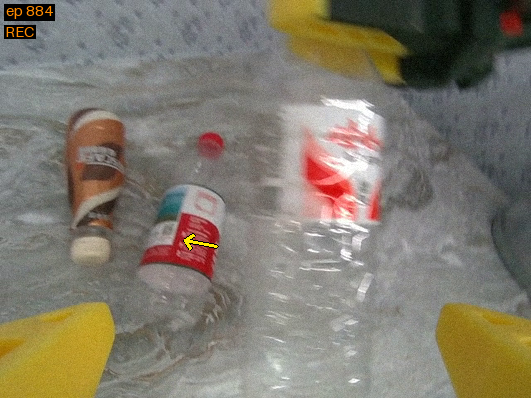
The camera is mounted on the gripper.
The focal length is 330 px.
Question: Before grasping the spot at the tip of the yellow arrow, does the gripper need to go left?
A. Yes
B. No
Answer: A

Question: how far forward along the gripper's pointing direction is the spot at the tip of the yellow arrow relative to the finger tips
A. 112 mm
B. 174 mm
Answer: B

